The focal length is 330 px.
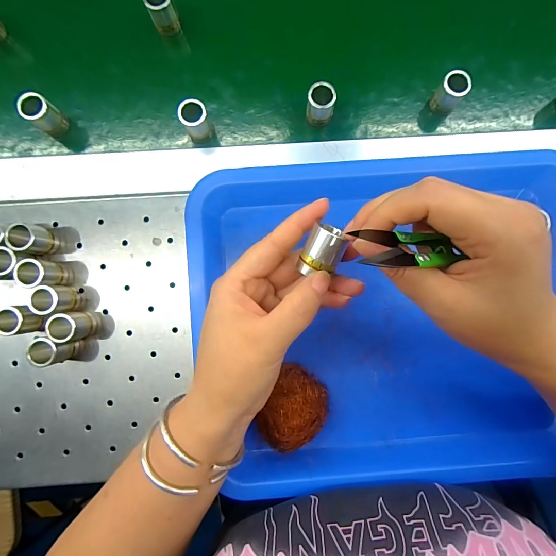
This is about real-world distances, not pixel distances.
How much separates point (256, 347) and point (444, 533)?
170 millimetres

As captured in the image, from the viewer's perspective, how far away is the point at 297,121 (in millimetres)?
305

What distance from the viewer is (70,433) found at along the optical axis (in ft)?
0.942

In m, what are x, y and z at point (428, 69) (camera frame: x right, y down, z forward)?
(0.141, -0.193, 0.299)

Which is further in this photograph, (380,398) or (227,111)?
(227,111)

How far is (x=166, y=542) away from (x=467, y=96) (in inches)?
16.86

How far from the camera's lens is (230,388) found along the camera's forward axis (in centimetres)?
18.3

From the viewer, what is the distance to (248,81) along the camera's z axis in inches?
12.12

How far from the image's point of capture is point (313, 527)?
21.0 centimetres

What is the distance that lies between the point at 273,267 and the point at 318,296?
1.37 inches

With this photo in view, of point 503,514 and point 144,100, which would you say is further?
point 144,100

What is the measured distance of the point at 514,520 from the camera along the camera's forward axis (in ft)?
0.664

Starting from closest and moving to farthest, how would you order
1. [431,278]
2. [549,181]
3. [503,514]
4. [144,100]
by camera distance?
[431,278]
[503,514]
[549,181]
[144,100]

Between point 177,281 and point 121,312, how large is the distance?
0.186 feet

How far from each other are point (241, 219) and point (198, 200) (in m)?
0.045

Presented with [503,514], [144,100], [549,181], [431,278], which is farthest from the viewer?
[144,100]

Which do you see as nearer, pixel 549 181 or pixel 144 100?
pixel 549 181

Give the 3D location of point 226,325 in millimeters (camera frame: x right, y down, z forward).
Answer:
(-28, 27, 186)

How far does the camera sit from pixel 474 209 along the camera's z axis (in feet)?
0.432

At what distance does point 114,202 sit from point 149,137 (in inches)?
2.68

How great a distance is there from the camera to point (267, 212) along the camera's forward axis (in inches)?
12.00

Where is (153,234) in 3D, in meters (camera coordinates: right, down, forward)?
(-0.109, -0.038, 0.295)

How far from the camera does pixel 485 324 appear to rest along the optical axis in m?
0.150
